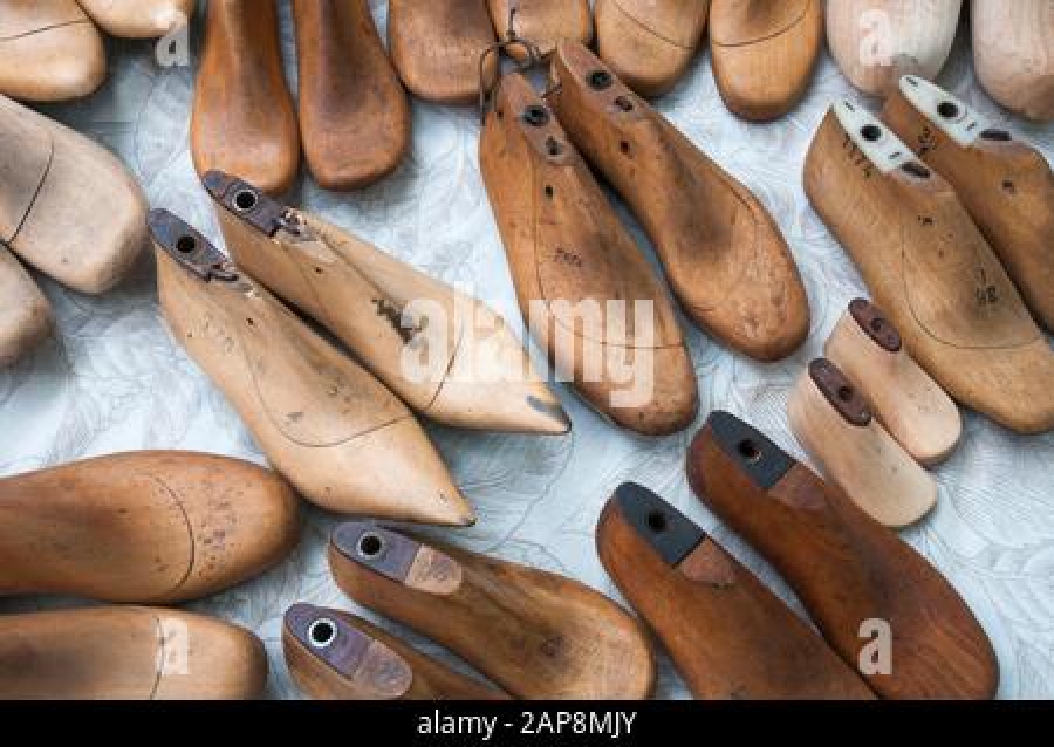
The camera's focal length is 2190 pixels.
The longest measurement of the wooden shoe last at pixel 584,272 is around 0.2 meters.
